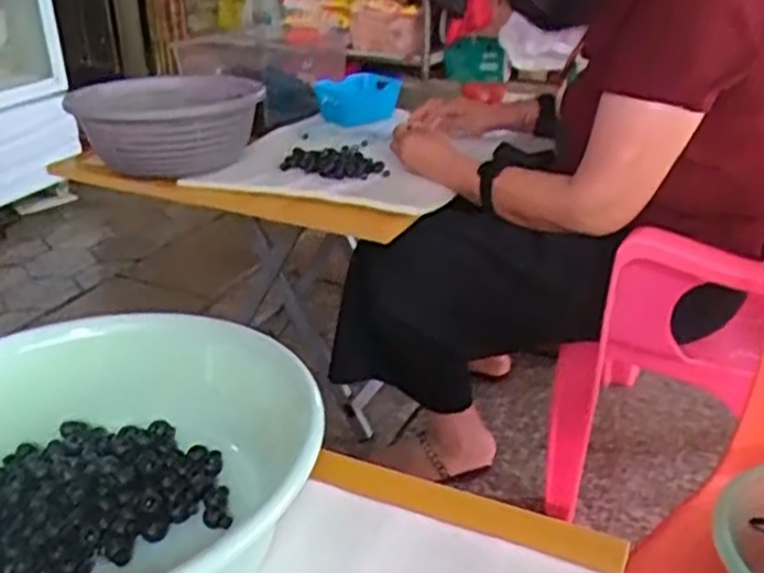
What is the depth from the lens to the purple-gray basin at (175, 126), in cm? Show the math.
Edges: (62, 103), (265, 96)
True span parallel to the image plane ≈ 33.2 cm
Span in the image = √((265 - 62)² + (103 - 96)²) = 203 px
Focal length ≈ 790 px
Depth = focal length · true span / span in the image = 790 · 33.2 / 203 = 129.2 cm
